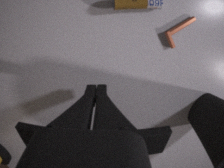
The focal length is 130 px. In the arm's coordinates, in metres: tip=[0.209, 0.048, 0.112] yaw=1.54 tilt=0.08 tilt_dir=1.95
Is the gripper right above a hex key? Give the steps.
Hex key: at (177, 29)
Spot straight below the gripper: (96, 81)
Offset right in the picture: about 0.090 m
Offset up in the picture: about 0.061 m
Picture right, in the arm's axes = (cos(yaw), sin(yaw)) = (cos(1.54), sin(1.54)) = (0.031, 1.000)
Picture up, in the arm's axes = (-sin(yaw), cos(yaw)) = (-1.000, 0.031)
Move = offset right * picture right + offset up * picture up = 0.090 * (0.031, 1.000) + 0.061 * (-1.000, 0.031) = (-0.058, 0.092) m
New position = tip + move = (0.209, 0.048) + (-0.058, 0.092) = (0.151, 0.140) m
Distance to move = sqrt((-0.058)^2 + 0.092^2) = 0.109 m
Lined up (within 0.02 m)? 0.109 >= 0.02, so no
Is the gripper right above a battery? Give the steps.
Battery: at (137, 2)
Spot straight below the gripper: (96, 81)
Offset right in the picture: about 0.038 m
Offset up in the picture: about 0.083 m
Picture right, in the arm's axes = (cos(yaw), sin(yaw)) = (cos(1.54), sin(1.54)) = (0.031, 1.000)
Picture up, in the arm's axes = (-sin(yaw), cos(yaw)) = (-1.000, 0.031)
Move = offset right * picture right + offset up * picture up = 0.038 * (0.031, 1.000) + 0.083 * (-1.000, 0.031) = (-0.082, 0.041) m
New position = tip + move = (0.209, 0.048) + (-0.082, 0.041) = (0.127, 0.089) m
Distance to move = sqrt((-0.082)^2 + 0.041^2) = 0.092 m
Lined up (within 0.02 m)? 0.092 >= 0.02, so no
